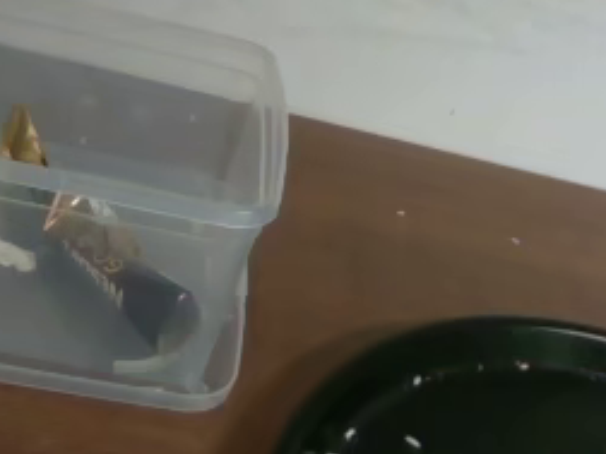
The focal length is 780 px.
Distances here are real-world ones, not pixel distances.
Query: Measure the spot at (200, 114) to the spot at (15, 99), straight line. A rough figure will do. Use a full sentence.
Result: In the real scene, the spot at (200, 114) and the spot at (15, 99) are separated by 111 mm, point to point.
Query: Checking: how far is the spot at (193, 157) from the spot at (446, 294)? A rough figure will do. Use a full sentence.
Result: A straight line from the spot at (193, 157) to the spot at (446, 294) would be 170 mm long.
Query: I'm wondering how far the spot at (417, 373) is from the spot at (323, 299). A rough figure will do. Use a full sentence.
Result: The Euclidean distance from the spot at (323, 299) to the spot at (417, 373) measures 68 mm.
Query: Please tell me the depth of the spot at (446, 294) as seen from the camera. A rough figure will do. Use a full sentence.
Result: The spot at (446, 294) appears at a camera distance of 470 mm.
Query: Please tell me the depth of the spot at (15, 99) as seen from the camera. A rough figure will do. Use a full sentence.
Result: Relative to the camera, the spot at (15, 99) sits at a depth of 445 mm.
Query: Which of the two, the spot at (417, 373) or the spot at (200, 114), is further from the camera? Use a full sentence.
Result: Comparing how far the spot at (417, 373) and the spot at (200, 114) are from the camera, the farther is the spot at (200, 114).
Query: Which has the larger distance to the camera, the spot at (167, 375) or the spot at (193, 157)? Use a full sentence.
Result: Measured from the camera, the farther of the spot at (167, 375) and the spot at (193, 157) is the spot at (193, 157).
Query: I'd like the distance from the camera to the spot at (323, 299). A rough figure will do. Use a full sentence.
Result: From the viewpoint of this photo, the spot at (323, 299) is 432 mm away.
